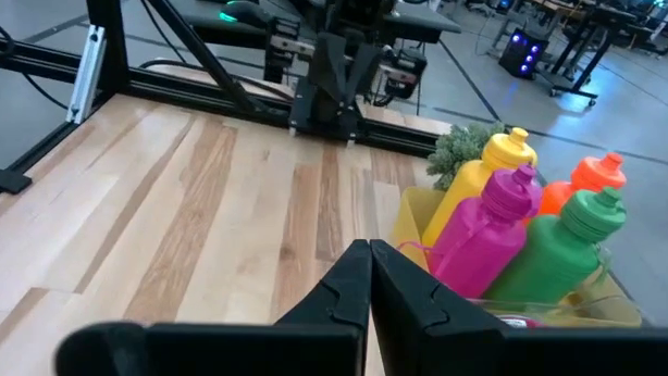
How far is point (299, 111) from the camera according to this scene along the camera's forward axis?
650 mm

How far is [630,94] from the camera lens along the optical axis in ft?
16.374

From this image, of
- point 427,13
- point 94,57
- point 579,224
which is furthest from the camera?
point 427,13

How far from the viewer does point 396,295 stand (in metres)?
0.073

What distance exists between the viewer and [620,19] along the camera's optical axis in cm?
369.0

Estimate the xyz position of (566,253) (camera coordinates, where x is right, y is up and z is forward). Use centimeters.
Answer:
(22.4, -6.3, 33.7)

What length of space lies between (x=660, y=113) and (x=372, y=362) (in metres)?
6.107

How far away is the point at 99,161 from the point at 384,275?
512 millimetres

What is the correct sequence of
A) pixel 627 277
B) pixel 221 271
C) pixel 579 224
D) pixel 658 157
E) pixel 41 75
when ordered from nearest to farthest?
1. pixel 579 224
2. pixel 221 271
3. pixel 41 75
4. pixel 627 277
5. pixel 658 157

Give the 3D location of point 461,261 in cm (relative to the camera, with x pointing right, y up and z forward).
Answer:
(12.6, -7.2, 34.5)

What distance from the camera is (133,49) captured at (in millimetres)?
2611

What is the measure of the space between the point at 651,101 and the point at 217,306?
6.607 meters

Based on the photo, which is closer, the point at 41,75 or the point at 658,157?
the point at 41,75

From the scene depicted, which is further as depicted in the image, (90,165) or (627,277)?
(627,277)

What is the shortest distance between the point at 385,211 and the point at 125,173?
36.4cm

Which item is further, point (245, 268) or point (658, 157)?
point (658, 157)

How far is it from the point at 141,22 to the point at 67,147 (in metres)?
3.124

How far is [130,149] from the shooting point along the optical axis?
50.5 cm

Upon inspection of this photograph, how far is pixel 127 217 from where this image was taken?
414mm

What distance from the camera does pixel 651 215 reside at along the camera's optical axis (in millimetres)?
2560

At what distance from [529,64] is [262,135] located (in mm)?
4672

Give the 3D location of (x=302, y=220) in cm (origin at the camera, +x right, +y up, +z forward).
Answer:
(-4.2, -4.3, 47.9)

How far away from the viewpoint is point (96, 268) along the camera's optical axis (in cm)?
35.6
